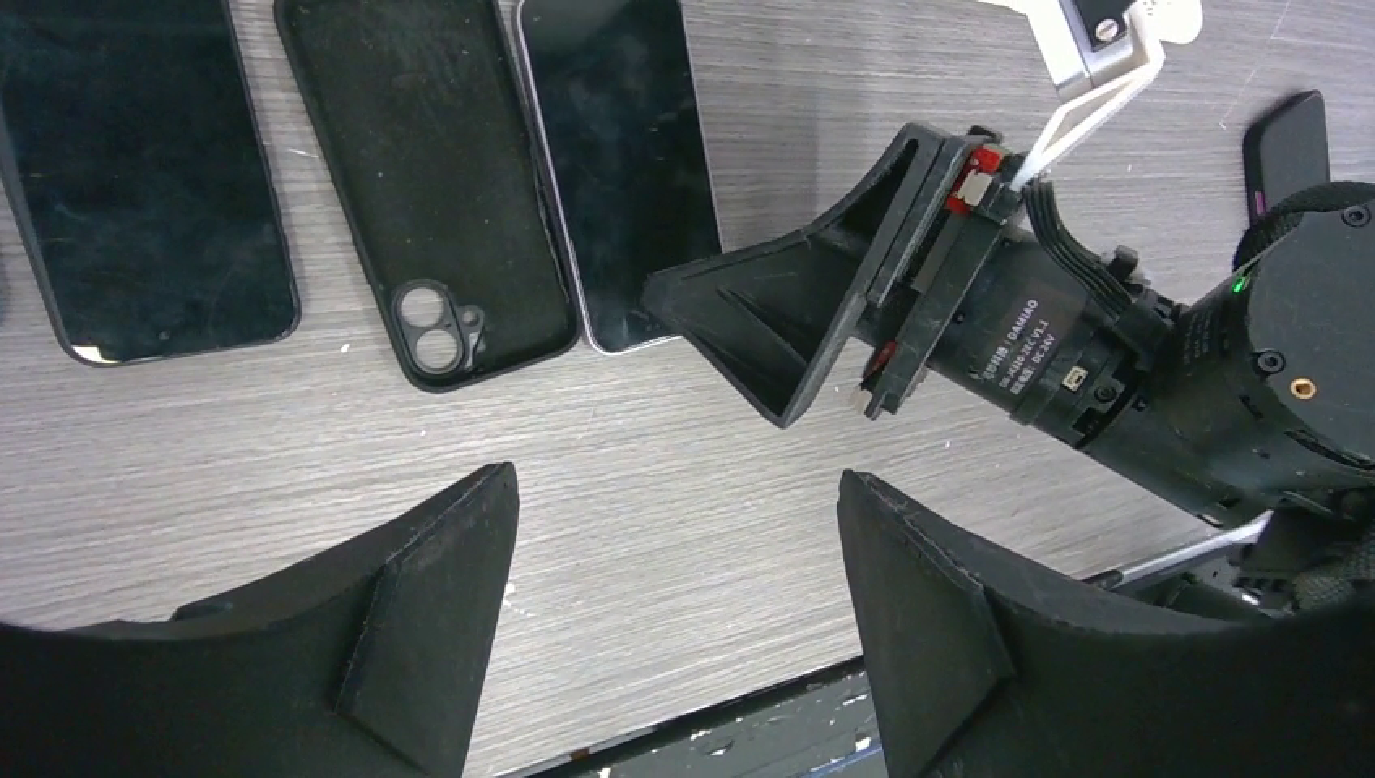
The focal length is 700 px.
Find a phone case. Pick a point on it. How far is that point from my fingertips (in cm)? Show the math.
Where the fingertips would meet: at (672, 477), depth ≈ 14.9 cm
Phone case: at (402, 72), depth ≈ 25.5 cm
Forward = object depth - fingertip depth = 25.5 - 14.9 = 10.6 cm
Right of the fingertips ≈ -10.1 cm
Down from the fingertips ≈ -13.5 cm
Straight-line distance = sqrt(forward^2 + right^2 + down^2) = sqrt(10.6^2 + (-10.1)^2 + (-13.5)^2) = 19.9 cm
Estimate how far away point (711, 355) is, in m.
0.252
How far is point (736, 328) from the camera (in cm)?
24.7
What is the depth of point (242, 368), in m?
0.258
